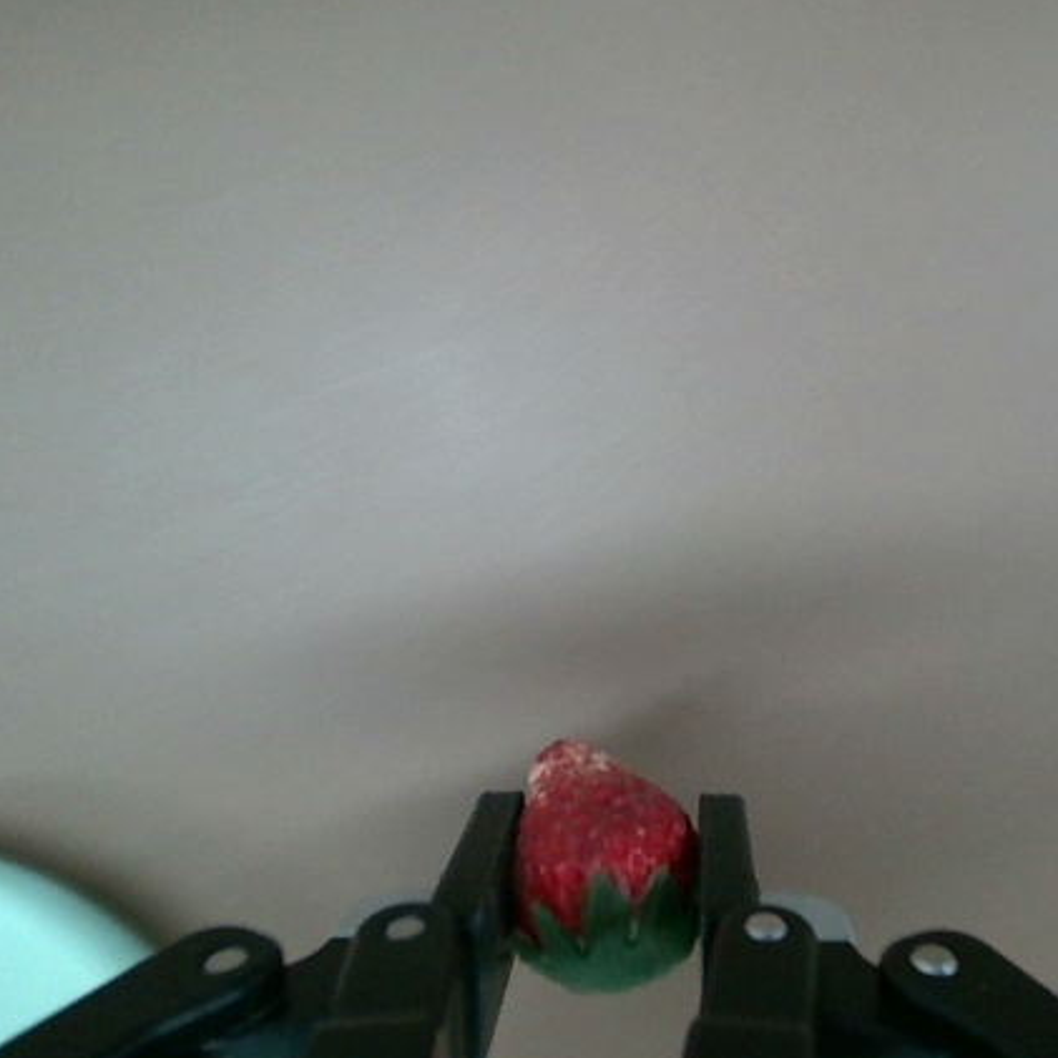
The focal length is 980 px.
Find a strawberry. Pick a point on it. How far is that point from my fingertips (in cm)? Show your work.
Where the fingertips would meet: at (607, 851), depth: about 16.4 cm
Strawberry: at (606, 838), depth: about 14.1 cm
Ahead = object depth - fingertip depth = 14.1 - 16.4 = -2.3 cm
Right of the fingertips: about 0.1 cm
Down from the fingertips: about -1.1 cm
Distance = sqrt(ahead^2 + right^2 + down^2) = sqrt((-2.3)^2 + 0.1^2 + (-1.1)^2) = 2.6 cm
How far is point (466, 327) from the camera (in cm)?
27.0
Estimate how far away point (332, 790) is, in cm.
26.5
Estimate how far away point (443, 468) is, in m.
0.27
